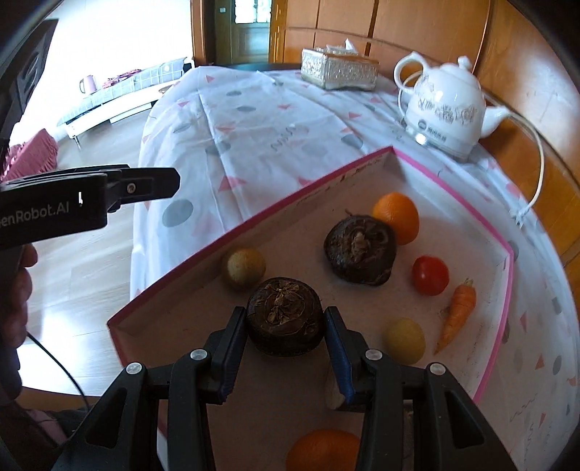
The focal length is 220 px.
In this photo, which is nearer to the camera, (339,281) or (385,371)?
(385,371)

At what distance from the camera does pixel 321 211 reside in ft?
0.575

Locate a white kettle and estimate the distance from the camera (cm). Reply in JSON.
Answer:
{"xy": [445, 109], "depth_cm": 22.0}

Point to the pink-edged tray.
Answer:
(508,275)

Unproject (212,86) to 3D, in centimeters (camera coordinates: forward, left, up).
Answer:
(38.0, 16.4, 37.3)

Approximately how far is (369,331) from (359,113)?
0.356 meters

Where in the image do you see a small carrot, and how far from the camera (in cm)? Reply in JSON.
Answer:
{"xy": [457, 312], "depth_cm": 12.1}

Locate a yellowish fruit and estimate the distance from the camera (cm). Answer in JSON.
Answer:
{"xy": [405, 341], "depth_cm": 10.5}

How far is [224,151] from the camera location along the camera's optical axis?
0.721 feet

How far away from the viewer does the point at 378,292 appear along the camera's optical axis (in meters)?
0.140

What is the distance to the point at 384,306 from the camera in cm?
13.5

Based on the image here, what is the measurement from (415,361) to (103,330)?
2.817 feet

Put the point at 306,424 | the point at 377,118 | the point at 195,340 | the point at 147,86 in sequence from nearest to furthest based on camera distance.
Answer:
1. the point at 306,424
2. the point at 195,340
3. the point at 377,118
4. the point at 147,86

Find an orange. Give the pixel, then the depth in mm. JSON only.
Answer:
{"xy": [397, 217], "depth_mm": 137}

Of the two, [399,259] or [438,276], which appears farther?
[399,259]

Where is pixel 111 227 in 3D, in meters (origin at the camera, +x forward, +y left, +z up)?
(0.780, 0.784, 0.112)

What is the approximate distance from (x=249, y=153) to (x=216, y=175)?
49 millimetres

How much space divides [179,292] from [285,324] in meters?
0.066

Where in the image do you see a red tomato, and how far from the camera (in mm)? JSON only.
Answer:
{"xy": [430, 275], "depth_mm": 127}

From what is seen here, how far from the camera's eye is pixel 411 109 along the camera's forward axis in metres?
0.281

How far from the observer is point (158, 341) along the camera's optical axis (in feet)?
0.371

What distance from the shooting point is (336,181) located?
0.172 m

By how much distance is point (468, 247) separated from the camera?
16.9 cm
